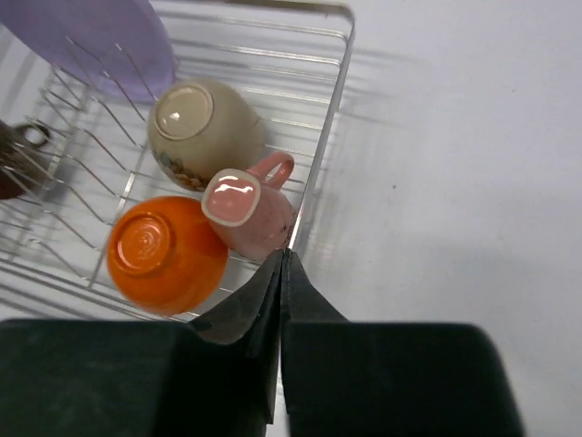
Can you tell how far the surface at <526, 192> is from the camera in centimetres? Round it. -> That's 34 cm.
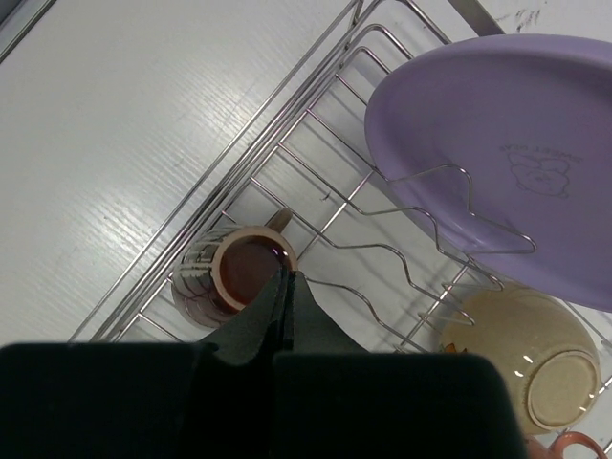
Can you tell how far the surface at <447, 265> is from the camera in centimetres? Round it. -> That's 32 cm.
